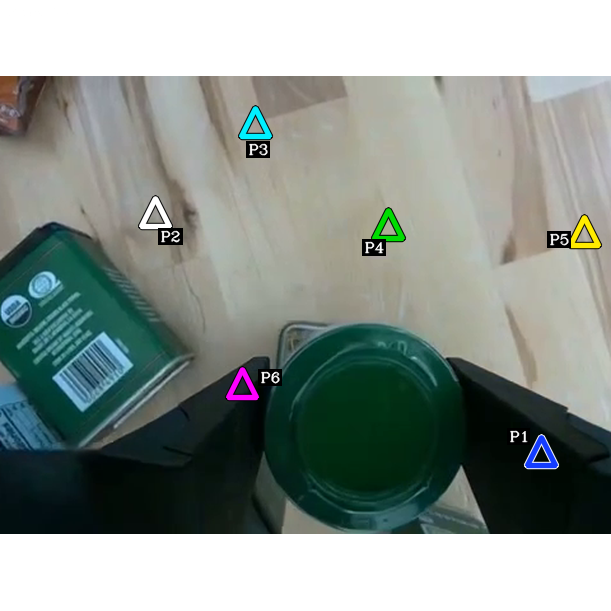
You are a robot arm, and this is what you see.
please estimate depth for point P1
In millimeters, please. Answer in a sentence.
That's 64 mm.
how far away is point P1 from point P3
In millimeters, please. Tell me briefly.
roughly 192 mm
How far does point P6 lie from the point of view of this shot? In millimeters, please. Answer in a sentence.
It's about 87 mm away.
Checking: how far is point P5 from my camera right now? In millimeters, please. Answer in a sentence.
It's roughly 201 mm from the lens.
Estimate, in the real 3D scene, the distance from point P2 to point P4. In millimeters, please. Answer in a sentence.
It's about 115 mm.
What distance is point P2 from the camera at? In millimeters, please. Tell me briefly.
204 mm.
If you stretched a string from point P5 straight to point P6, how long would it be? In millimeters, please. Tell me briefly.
Approximately 197 mm.
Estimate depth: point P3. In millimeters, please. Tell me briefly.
Estimated at 205 mm.
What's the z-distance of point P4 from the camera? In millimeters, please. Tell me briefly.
Close to 203 mm.
